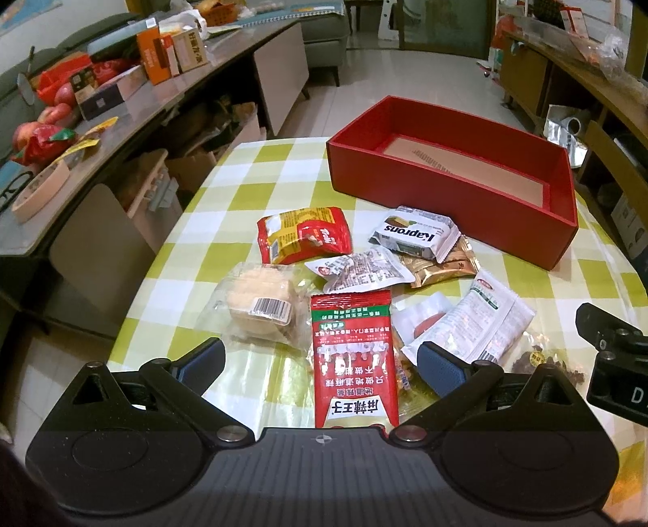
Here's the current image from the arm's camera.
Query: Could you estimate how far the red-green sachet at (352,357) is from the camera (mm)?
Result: 204 mm from the camera.
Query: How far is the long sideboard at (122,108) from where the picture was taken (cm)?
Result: I'd say 40.4 cm.
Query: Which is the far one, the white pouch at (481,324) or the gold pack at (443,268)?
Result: the gold pack
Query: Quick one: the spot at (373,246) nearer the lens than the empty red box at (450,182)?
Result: Nope
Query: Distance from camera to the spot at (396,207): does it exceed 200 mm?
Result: Yep
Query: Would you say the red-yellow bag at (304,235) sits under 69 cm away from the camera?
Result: Yep
